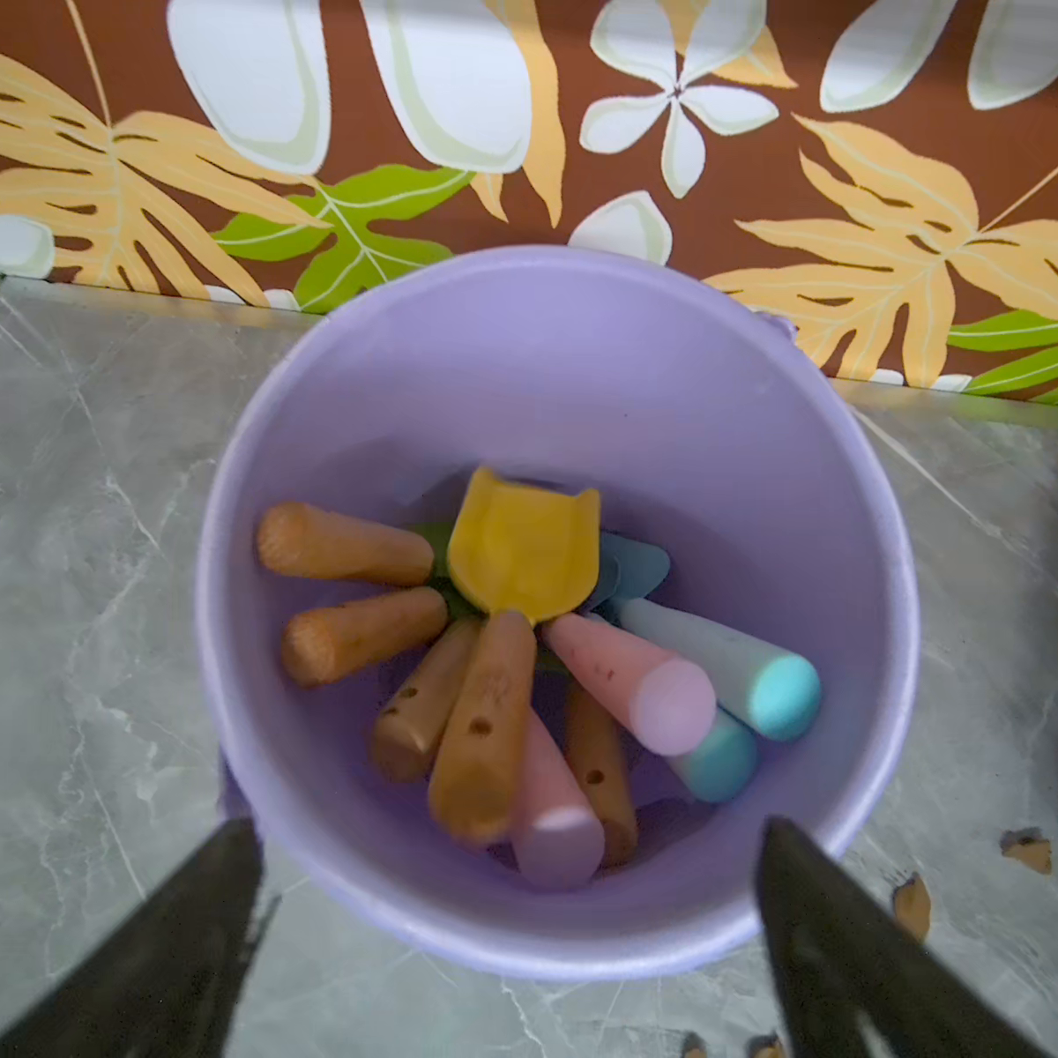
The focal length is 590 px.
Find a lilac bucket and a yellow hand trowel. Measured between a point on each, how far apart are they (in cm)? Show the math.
Lilac bucket: at (574, 368), depth ≈ 24.1 cm
Yellow hand trowel: at (527, 534), depth ≈ 23.2 cm
Gap across the image ≈ 6.6 cm
Depth gap = 24.1 - 23.2 = 0.9 cm
Straight-line distance = √(gap across the image² + depth gap²) = √(6.6² + 0.9²) = 6.7 cm
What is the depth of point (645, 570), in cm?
26.6
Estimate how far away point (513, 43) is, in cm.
28.1
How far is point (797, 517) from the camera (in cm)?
20.7
